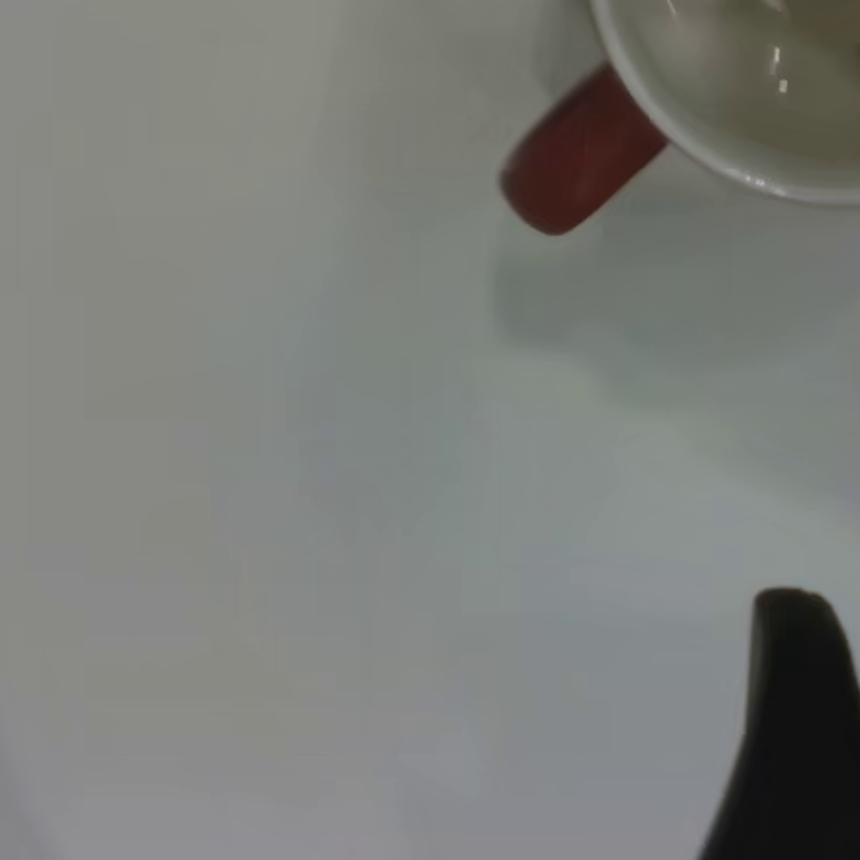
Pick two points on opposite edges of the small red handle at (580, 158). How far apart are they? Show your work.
True size ≈ 2.0 cm
Edges: (543, 117), (613, 194)
Apparent size = √((613 − 543)² + (194 − 117)²) = 104 px
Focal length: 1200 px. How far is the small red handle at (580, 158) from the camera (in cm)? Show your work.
Depth = focal length × true size ÷ apparent size = 1200 × 2.0 ÷ 104 = 23.1 cm
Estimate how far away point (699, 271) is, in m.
0.302
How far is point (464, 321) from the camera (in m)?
0.316
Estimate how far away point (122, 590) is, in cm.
36.4
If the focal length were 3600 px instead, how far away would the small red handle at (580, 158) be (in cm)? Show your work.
Depth = focal length × true size ÷ apparent size = 3600 × 2.0 ÷ 104 = 69.2 cm
